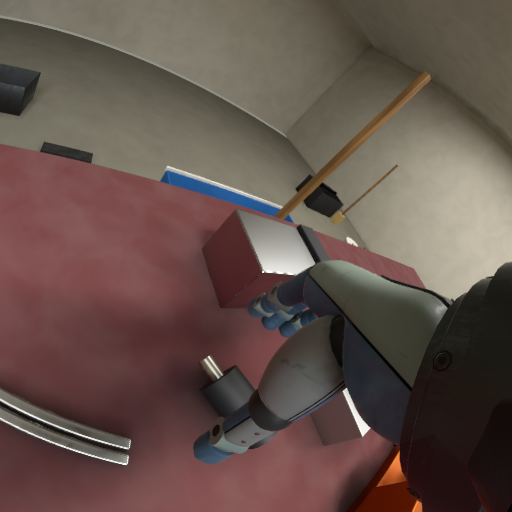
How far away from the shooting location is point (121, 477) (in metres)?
0.107

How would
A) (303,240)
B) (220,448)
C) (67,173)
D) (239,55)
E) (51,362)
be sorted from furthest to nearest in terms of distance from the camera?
(239,55)
(303,240)
(67,173)
(51,362)
(220,448)

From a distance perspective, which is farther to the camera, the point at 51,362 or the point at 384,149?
the point at 384,149

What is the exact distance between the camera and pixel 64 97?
1.491 m

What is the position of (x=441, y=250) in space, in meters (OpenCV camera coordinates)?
(2.922, -0.087, 3.433)

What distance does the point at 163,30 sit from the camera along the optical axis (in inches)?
123.09

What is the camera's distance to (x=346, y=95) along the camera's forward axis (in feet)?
16.047

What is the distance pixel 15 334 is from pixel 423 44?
5.110m

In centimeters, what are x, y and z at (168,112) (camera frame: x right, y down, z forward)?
(-97.6, -160.1, 252.4)

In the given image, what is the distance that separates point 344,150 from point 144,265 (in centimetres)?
92.3

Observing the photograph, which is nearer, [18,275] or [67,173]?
[18,275]

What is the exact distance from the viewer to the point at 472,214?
10.109 ft

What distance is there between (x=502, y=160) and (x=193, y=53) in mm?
5601

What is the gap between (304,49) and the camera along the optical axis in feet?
13.923

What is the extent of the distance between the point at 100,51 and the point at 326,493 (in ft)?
15.139

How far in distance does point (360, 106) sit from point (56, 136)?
17.822 ft

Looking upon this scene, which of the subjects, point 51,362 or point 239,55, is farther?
point 239,55

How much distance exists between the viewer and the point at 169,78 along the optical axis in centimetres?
342.5

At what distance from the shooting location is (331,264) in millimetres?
106

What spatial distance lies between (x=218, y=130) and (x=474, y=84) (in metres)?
3.905

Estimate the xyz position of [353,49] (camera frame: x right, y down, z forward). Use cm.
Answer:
(223.1, -472.6, 442.7)

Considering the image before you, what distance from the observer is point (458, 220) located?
3.252m

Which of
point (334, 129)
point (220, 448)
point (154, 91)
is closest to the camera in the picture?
point (220, 448)
